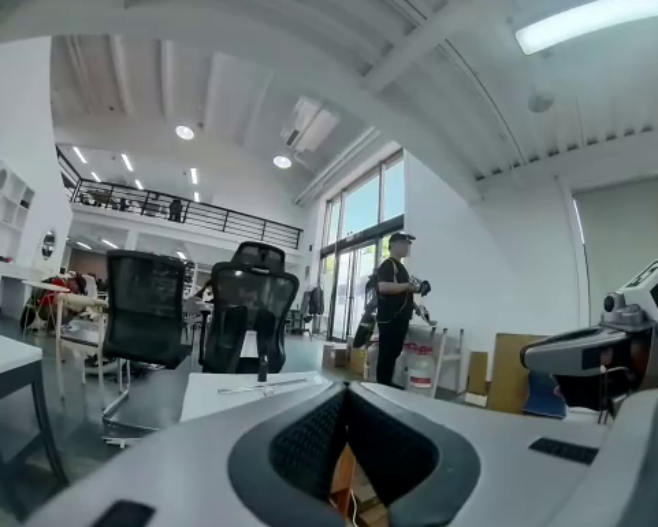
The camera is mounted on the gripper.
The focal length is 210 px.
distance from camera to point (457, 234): 2.48 m
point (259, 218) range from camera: 6.44 m
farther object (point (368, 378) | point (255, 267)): point (368, 378)
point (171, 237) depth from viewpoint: 5.05 m
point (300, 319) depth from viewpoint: 5.98 m
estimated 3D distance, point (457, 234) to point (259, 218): 5.68 m
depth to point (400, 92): 1.45 m
